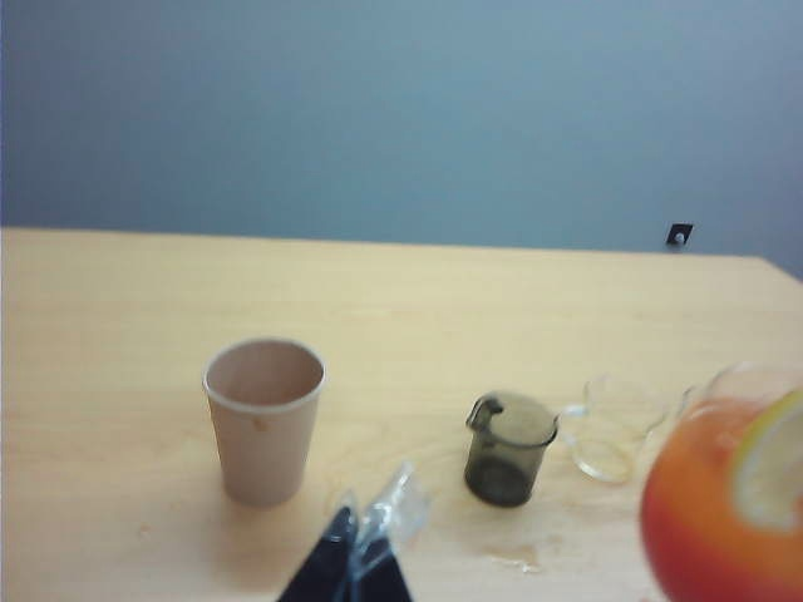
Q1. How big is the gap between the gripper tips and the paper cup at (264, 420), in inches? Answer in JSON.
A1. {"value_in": 9.7}

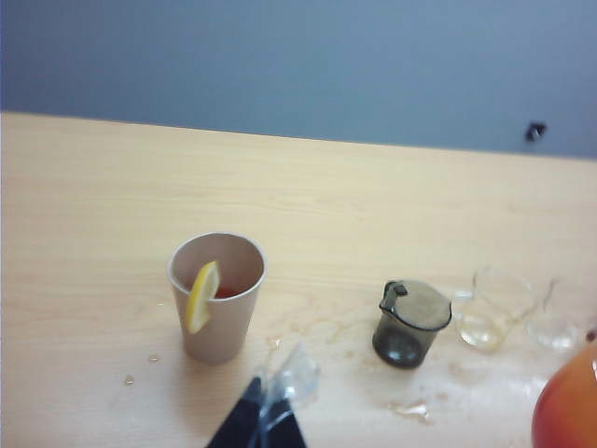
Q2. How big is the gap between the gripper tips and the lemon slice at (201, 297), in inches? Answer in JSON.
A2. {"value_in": 7.6}

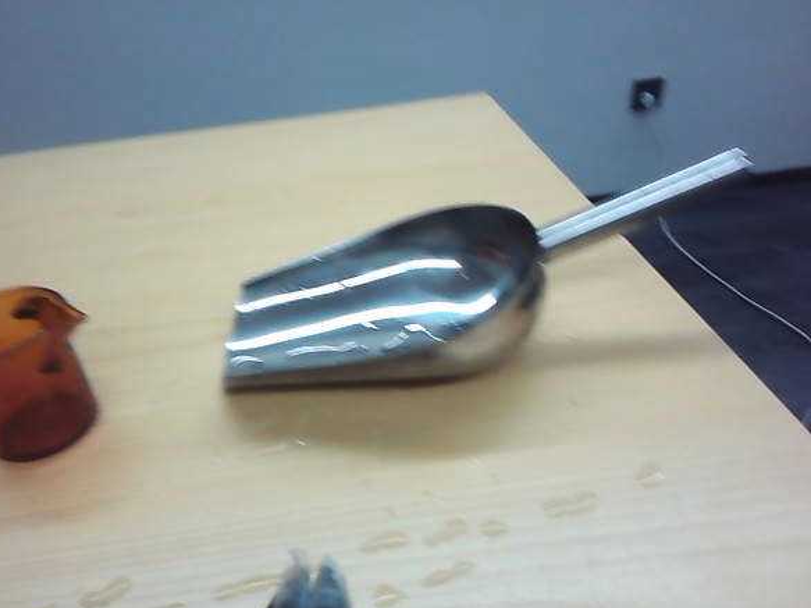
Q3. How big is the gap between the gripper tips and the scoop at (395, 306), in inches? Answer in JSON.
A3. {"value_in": 9.7}

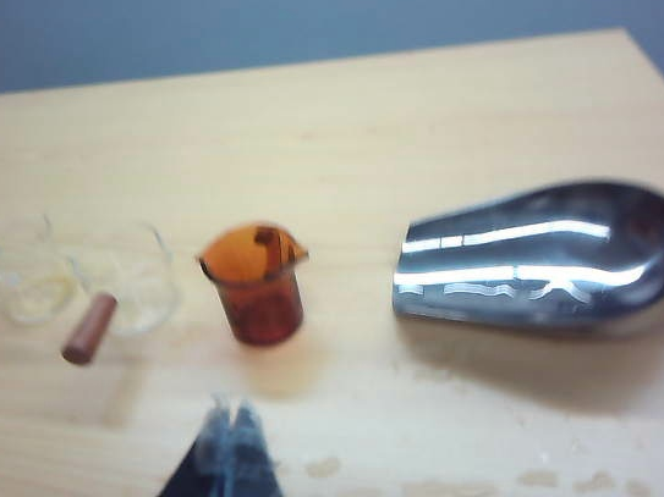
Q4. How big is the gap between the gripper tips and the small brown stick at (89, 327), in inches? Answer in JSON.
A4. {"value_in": 10.5}

